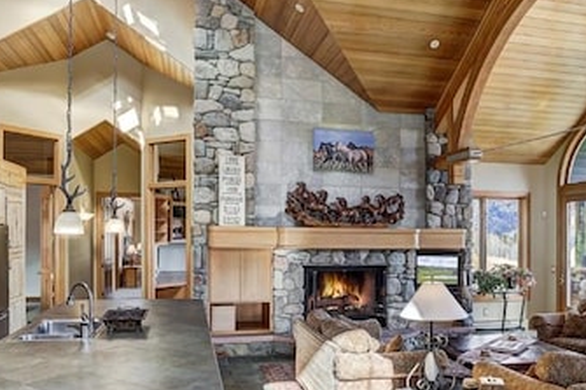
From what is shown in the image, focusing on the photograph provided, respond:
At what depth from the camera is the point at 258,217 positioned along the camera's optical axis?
812cm

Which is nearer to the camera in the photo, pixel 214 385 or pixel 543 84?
pixel 214 385

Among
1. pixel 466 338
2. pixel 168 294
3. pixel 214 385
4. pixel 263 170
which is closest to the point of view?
pixel 214 385

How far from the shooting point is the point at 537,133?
32.1ft

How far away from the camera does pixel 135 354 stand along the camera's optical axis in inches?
128

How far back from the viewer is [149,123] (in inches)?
388

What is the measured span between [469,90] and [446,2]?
52.1 inches

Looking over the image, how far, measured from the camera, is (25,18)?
777cm

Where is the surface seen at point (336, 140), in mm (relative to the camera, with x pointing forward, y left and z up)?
(8461, -676, 825)

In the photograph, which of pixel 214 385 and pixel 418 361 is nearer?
pixel 214 385

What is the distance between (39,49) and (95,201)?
3866 millimetres

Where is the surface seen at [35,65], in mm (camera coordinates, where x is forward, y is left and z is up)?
(9143, 4130, 2088)

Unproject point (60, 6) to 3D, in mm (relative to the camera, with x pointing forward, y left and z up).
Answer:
(7959, 3258, 2657)

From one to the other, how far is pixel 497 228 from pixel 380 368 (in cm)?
670

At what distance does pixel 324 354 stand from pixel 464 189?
4.75 metres

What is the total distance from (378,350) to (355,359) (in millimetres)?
291

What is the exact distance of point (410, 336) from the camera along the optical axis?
7.21m

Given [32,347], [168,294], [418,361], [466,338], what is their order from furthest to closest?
[168,294]
[466,338]
[418,361]
[32,347]

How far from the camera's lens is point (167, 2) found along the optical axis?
839 centimetres

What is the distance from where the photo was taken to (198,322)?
4328 millimetres

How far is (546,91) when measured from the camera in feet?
29.2

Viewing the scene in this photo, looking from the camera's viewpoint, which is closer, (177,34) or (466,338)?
(466,338)

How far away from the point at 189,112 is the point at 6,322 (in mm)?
4280
